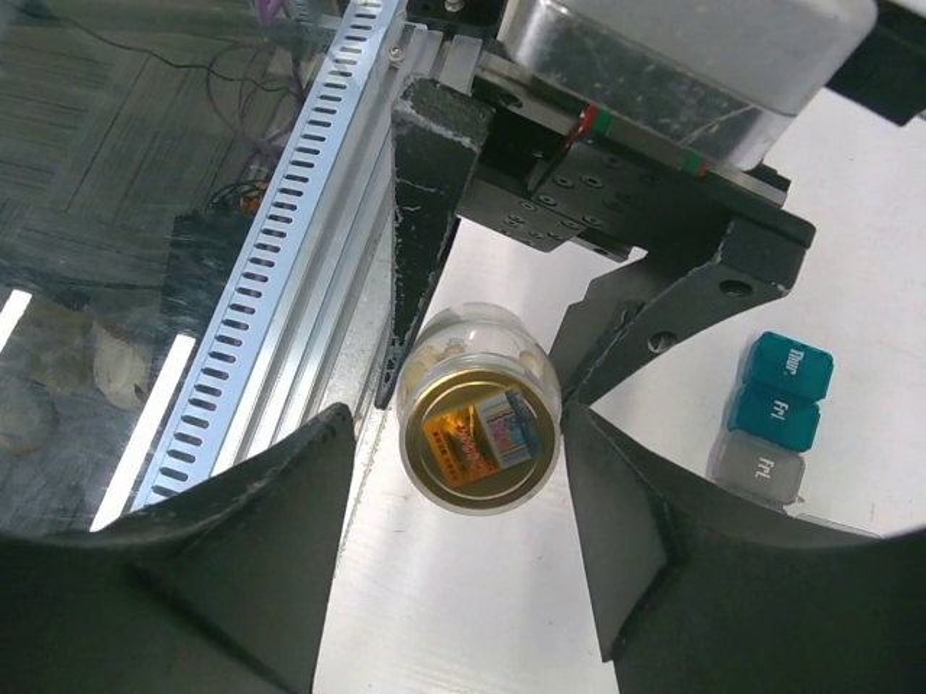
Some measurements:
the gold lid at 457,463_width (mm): 37
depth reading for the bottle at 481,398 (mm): 134
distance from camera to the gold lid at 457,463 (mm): 136
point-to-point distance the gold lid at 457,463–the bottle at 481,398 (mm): 17
